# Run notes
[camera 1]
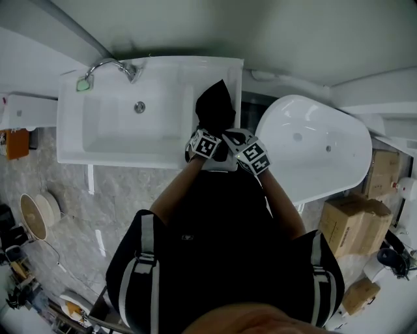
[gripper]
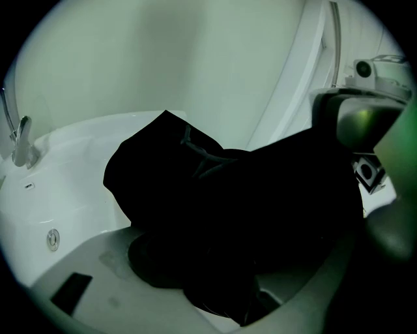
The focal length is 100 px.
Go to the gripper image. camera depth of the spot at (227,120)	60 cm
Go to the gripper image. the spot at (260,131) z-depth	83 cm
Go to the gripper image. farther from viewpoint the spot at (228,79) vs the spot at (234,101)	the spot at (234,101)
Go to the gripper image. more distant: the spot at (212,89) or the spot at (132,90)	the spot at (212,89)
